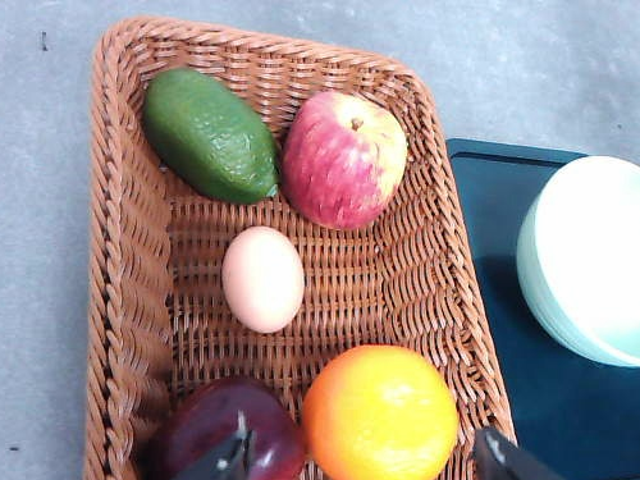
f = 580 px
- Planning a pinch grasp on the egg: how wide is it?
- 43 millimeters
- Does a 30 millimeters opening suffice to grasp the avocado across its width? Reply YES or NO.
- NO
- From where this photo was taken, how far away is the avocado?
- 308 millimeters
